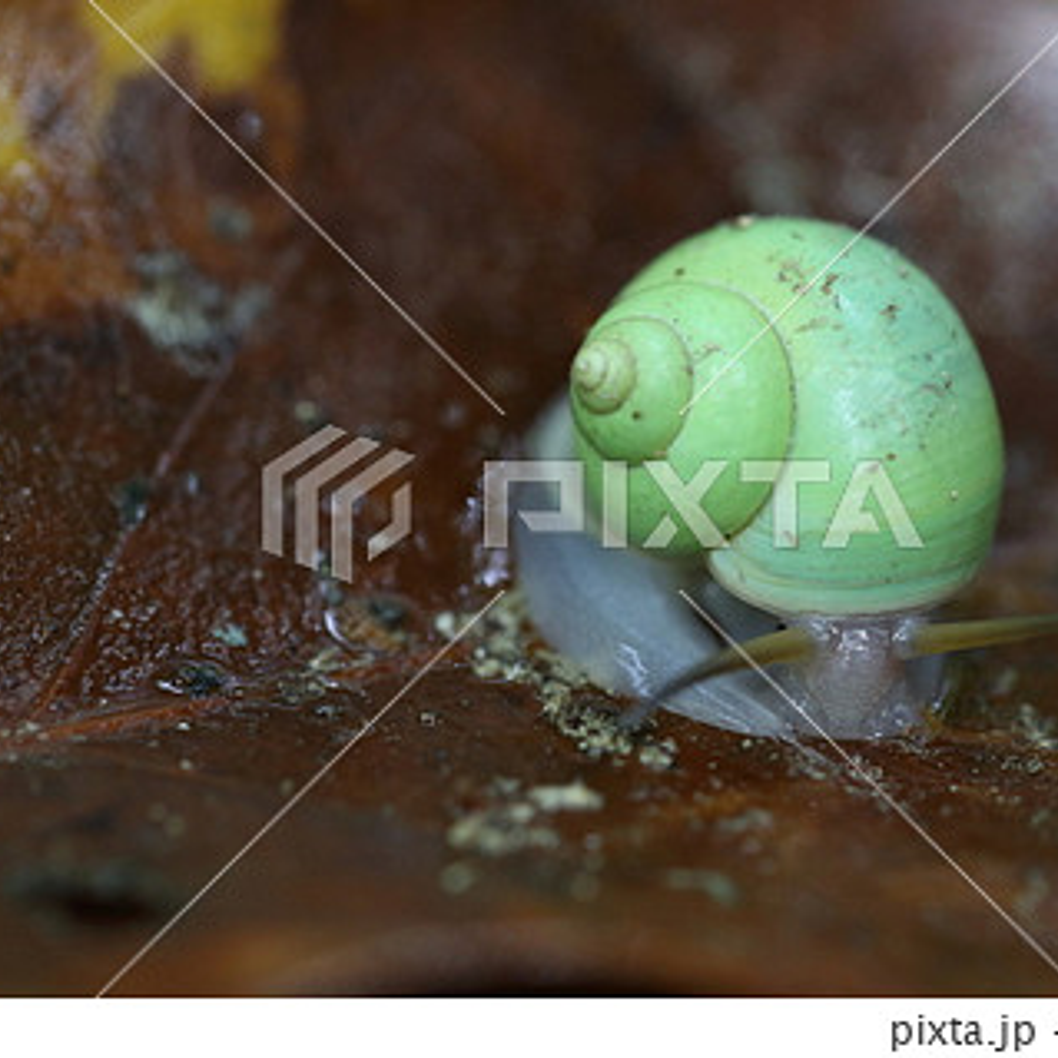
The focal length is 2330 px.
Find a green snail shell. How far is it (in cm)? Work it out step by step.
Position in the image: (797, 412)
Opposite edges: (615, 300), (993, 532)
Span in the image = sqrt((993 - 615)**2 + (532 - 300)**2) = 444 px
True span ~ 1.7 cm
Depth = focal length * true span / span in the image = 2330 * 1.7 / 444 = 8.9 cm
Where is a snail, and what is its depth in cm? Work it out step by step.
Position in the image: (774, 489)
Opposite edges: (761, 223), (787, 734)
Span in the image = sqrt((787 - 761)**2 + (734 - 223)**2) = 512 px
True span ~ 2.0 cm
Depth = focal length * true span / span in the image = 2330 * 2.0 / 512 = 9.1 cm
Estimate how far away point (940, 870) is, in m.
0.078
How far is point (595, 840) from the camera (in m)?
0.078
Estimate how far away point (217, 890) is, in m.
0.073
